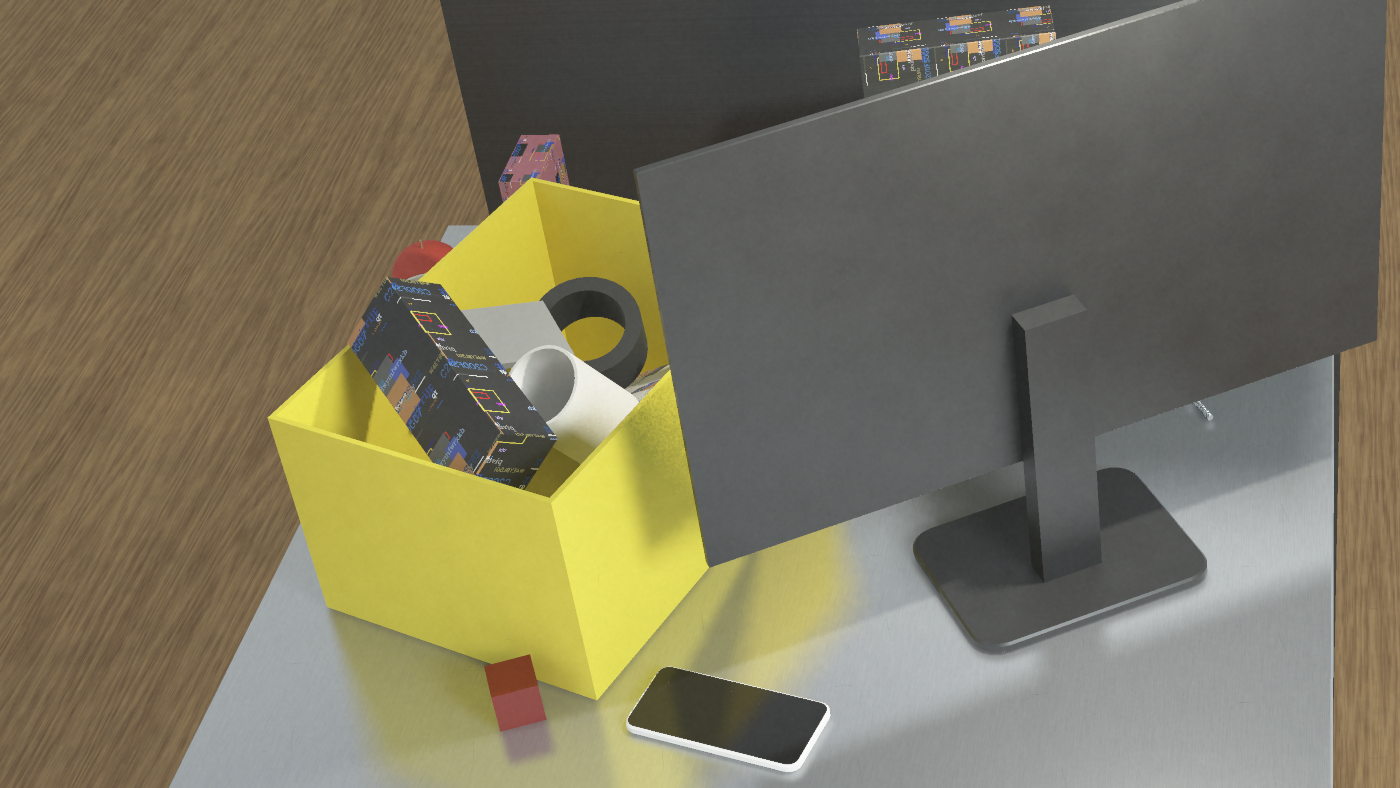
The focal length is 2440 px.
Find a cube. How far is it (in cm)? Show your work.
Pixel: (515, 692)
Edges: (506, 660), (523, 725)
Size in the image = √((523 - 506)² + (725 - 660)²) = 67 px
True size ≈ 5.6 cm
Depth = focal length × true size / size in the image = 2440 × 5.6 / 67 = 203.9 cm
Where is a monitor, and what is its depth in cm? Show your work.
Pixel: (1020, 290)
Edges: (685, 451), (1379, 238)
Size in the image = √((1379 - 685)² + (451 - 238)²) = 726 px
True size ≈ 62.0 cm
Depth = focal length × true size / size in the image = 2440 × 62.0 / 726 = 208.4 cm
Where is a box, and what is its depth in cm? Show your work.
Pixel: (449, 384)
Edges: (376, 293), (524, 489)
Size in the image = √((524 - 376)² + (489 - 293)²) = 246 px
True size ≈ 22.1 cm
Depth = focal length × true size / size in the image = 2440 × 22.1 / 246 = 219.2 cm
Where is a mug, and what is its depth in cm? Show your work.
Pixel: (587, 403)
Edges: (523, 355), (607, 434)
Size in the image = √((607 - 523)² + (434 - 355)²) = 115 px
True size ≈ 10.1 cm
Depth = focal length × true size / size in the image = 2440 × 10.1 / 115 = 214.3 cm
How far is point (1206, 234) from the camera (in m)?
1.99
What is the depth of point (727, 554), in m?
2.00
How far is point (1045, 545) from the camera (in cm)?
208.2
